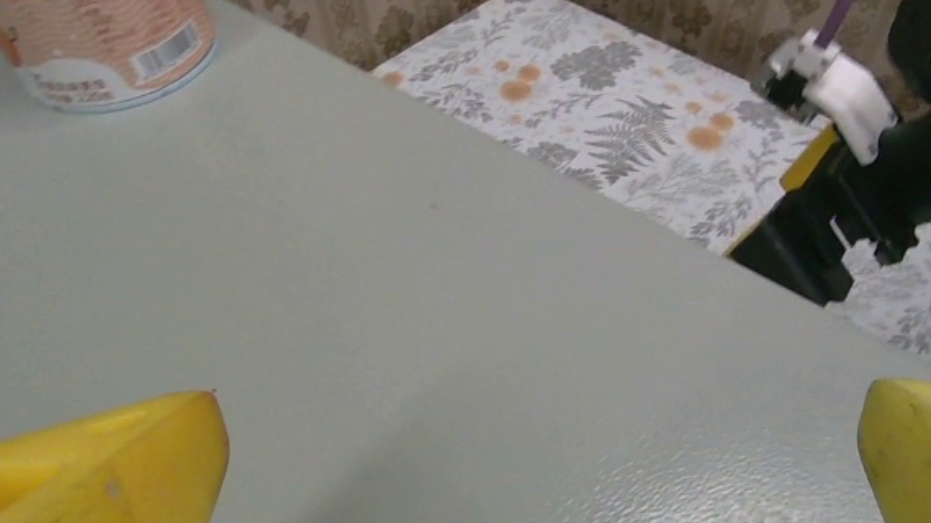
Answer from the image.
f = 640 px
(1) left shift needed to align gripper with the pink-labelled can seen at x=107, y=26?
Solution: Yes
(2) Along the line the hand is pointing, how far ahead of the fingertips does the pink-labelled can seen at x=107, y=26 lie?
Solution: 15.4 cm
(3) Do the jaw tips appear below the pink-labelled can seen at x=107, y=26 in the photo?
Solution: Yes
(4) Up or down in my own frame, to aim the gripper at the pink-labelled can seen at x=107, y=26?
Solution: Up
